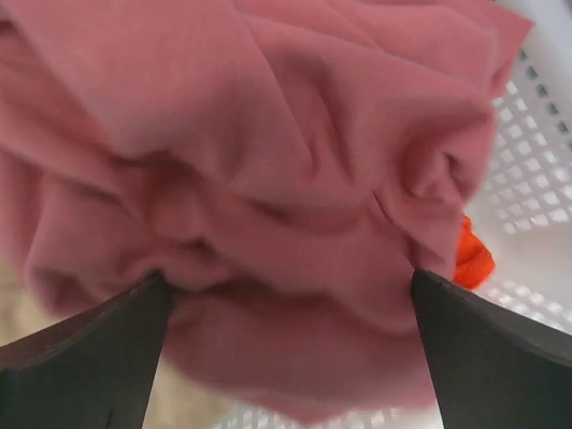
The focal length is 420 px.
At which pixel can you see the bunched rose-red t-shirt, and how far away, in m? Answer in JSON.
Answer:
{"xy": [272, 129], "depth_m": 0.117}

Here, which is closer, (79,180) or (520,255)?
(79,180)

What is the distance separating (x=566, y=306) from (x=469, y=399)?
138 millimetres

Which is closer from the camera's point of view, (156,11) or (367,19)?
(156,11)

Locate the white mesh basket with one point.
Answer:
(561, 183)

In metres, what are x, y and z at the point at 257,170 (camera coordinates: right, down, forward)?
(-0.008, -0.012, 0.121)

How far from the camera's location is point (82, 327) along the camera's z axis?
9.5 centimetres

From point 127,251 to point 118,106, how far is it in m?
0.04

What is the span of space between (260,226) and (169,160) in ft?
0.11

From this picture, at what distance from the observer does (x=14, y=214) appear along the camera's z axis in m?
0.13

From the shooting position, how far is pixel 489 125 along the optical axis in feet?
0.43

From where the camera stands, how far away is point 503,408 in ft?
0.28

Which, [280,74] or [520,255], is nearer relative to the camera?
[280,74]

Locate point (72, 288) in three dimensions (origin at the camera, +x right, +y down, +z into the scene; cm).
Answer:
(-7.0, 2.5, 13.8)

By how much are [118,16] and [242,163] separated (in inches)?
1.93

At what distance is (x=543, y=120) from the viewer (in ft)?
0.70

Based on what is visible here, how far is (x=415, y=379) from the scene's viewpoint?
5.72 inches

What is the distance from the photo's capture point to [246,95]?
0.372 ft

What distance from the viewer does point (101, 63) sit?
109 mm
